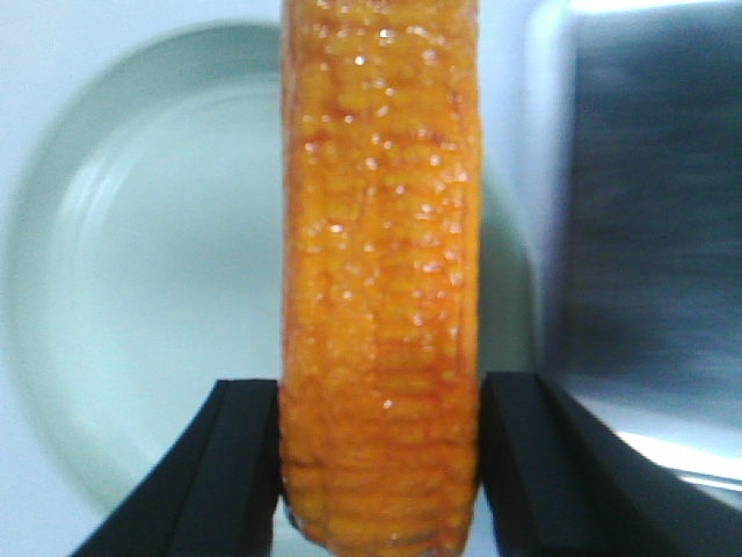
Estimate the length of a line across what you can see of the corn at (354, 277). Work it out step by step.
Actual size ≈ 3.6 cm
Edges: (285, 277), (477, 278)
Apparent size = √((477 - 285)² + (278 - 277)²) = 192 px
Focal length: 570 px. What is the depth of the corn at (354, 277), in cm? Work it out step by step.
Distance from the camera = focal length · actual size / apparent size = 570 · 3.6 / 192 = 10.7 cm
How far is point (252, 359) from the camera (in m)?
0.22
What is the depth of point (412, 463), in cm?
10.2
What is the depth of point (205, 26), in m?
0.20
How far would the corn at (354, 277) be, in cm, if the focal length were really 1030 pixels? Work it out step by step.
Distance from the camera = focal length · actual size / apparent size = 1030 · 3.6 / 192 = 19.3 cm
